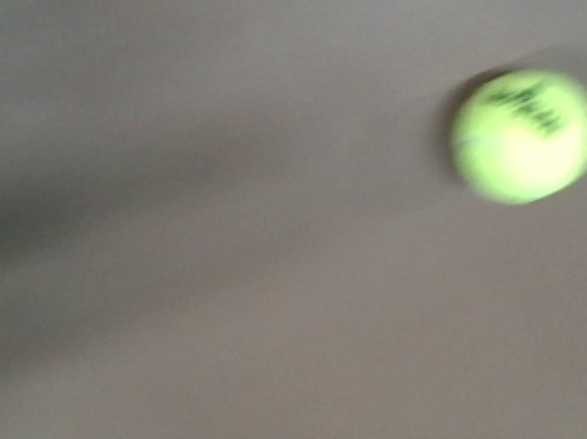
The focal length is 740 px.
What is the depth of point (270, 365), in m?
0.478
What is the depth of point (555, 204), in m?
0.452
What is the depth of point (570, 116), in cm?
36.4
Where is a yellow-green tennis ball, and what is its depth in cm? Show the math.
Pixel: (527, 133)
Endpoints: (496, 77), (553, 192)
Span in the image = √((553 − 496)² + (192 − 77)²) = 128 px
Actual span ≈ 6.7 cm
Distance = focal length × actual span / span in the image = 740 × 6.7 / 128 = 38.7 cm
